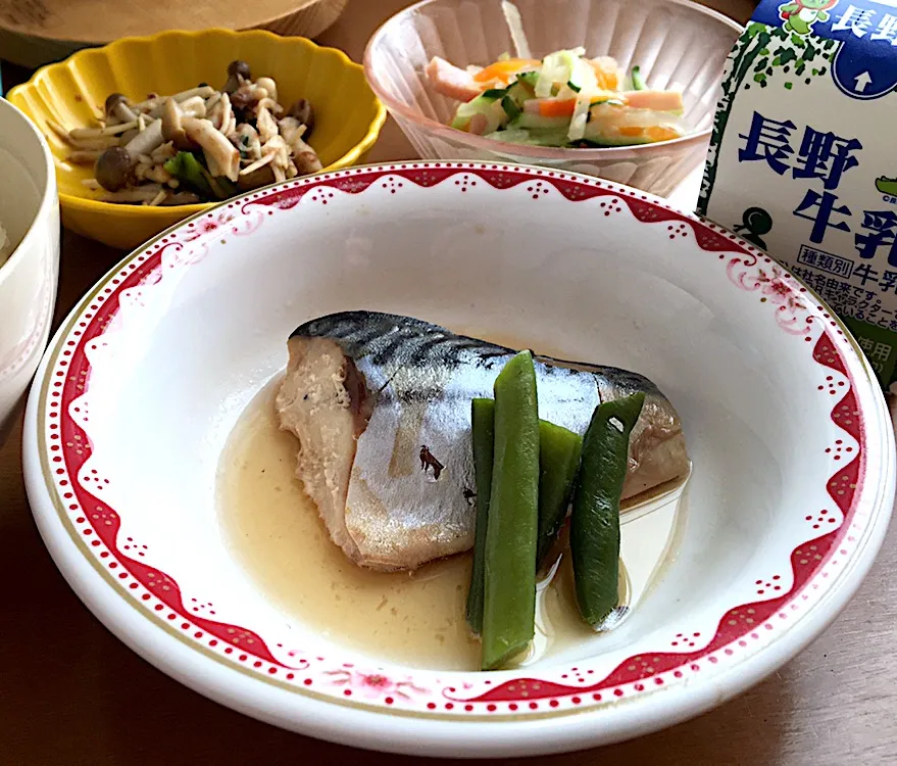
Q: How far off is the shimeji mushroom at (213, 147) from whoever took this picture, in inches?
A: 14.9 in.
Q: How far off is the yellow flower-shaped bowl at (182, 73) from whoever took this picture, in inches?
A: 16.9 in.
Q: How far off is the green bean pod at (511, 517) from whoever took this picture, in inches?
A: 11.1 in.
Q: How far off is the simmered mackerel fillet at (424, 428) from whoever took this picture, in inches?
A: 12.0 in.
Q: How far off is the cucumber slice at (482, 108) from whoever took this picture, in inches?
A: 15.6 in.
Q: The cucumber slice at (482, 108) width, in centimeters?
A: 1.1 cm.
